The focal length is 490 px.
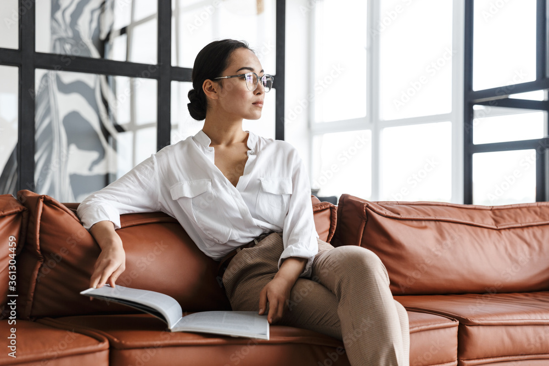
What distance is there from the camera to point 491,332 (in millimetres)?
1610

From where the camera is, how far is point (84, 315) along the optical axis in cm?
154

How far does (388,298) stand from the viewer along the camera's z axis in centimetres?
122

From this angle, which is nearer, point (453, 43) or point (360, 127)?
point (453, 43)

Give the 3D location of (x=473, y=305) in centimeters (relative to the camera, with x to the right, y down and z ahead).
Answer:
(73, 45, 180)

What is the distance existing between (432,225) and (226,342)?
3.98ft

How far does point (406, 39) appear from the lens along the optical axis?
6152mm

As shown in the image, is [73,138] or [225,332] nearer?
[225,332]

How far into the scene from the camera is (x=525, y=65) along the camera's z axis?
4207 mm

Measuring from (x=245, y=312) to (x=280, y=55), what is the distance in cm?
358

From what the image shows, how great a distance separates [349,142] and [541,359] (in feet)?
17.5

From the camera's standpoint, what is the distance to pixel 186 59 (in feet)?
14.4

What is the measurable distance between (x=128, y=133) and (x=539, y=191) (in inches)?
129

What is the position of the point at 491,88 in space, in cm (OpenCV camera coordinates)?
(186, -81, 424)

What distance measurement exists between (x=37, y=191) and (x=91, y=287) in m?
2.86

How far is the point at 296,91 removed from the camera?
736 cm

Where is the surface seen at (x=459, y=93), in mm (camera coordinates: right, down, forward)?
(2009, -979, 5379)

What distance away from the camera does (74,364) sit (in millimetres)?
1157

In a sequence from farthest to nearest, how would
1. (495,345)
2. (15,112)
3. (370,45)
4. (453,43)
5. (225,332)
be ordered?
(370,45) > (453,43) > (15,112) > (495,345) > (225,332)

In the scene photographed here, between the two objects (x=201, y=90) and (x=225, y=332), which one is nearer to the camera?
(x=225, y=332)

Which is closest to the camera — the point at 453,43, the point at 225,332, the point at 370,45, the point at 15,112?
the point at 225,332

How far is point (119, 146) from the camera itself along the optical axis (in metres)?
4.07

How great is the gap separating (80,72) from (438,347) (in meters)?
3.40
